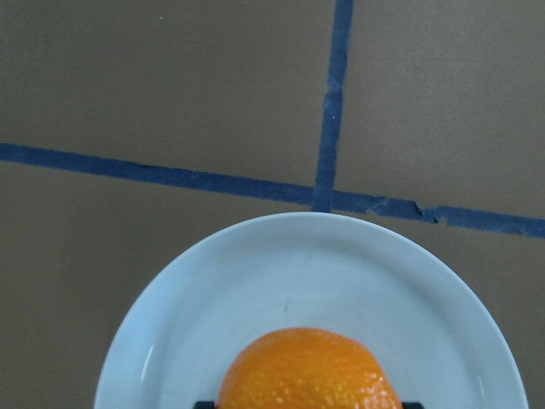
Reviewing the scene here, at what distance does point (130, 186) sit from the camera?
20.8 centimetres

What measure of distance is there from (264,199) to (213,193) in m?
0.03

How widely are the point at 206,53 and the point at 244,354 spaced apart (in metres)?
0.16

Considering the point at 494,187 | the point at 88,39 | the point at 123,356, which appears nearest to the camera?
the point at 123,356

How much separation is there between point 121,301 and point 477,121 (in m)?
0.21

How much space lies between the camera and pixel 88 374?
194 mm

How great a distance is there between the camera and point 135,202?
20.7 cm

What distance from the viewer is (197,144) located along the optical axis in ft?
0.69

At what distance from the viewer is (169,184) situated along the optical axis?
20.8cm

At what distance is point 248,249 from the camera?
18.9 cm

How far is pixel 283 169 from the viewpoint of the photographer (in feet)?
0.68

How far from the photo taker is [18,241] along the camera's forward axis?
0.675 ft

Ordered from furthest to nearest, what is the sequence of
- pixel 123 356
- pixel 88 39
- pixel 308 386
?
pixel 88 39, pixel 123 356, pixel 308 386

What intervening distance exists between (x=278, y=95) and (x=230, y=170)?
0.159 ft

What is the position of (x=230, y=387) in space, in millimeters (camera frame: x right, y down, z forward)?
(-17, 72, 155)

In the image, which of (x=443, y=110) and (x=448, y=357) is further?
(x=443, y=110)

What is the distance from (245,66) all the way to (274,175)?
0.209 feet

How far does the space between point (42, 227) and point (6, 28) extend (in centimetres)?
12.1

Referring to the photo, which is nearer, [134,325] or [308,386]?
[308,386]

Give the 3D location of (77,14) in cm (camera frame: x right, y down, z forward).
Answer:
(-11.4, -10.9, 22.7)

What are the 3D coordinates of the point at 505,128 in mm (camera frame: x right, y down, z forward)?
(121, -39, 206)

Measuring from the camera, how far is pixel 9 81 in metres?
0.22

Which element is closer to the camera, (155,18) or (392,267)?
(392,267)
